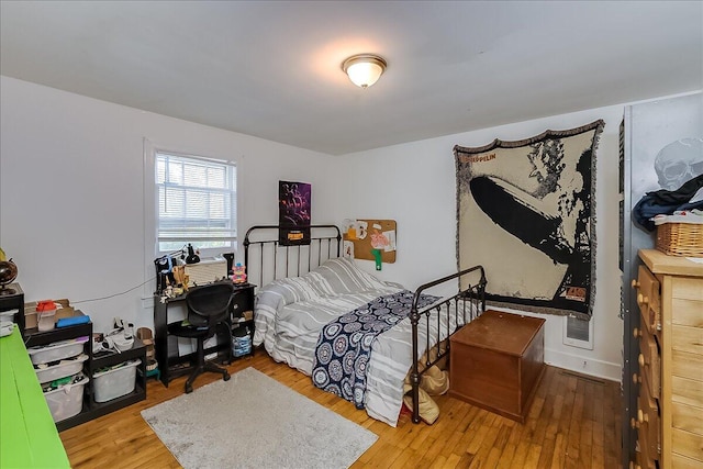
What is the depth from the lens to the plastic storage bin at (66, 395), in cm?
210.7
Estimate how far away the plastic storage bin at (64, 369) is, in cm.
208.8
